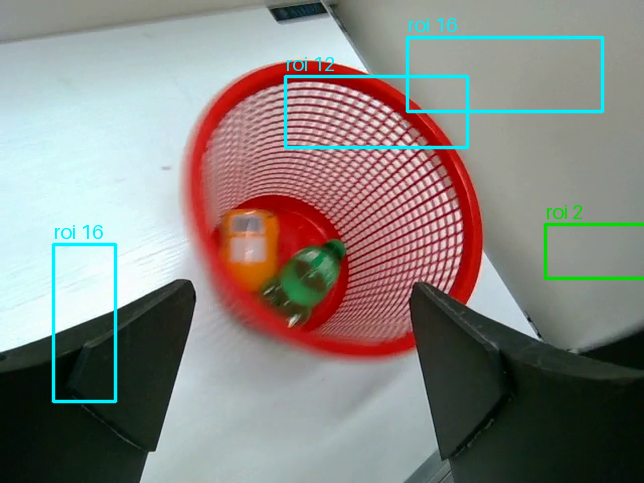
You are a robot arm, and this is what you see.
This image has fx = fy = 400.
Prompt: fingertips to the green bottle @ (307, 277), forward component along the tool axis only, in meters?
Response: around 0.16 m

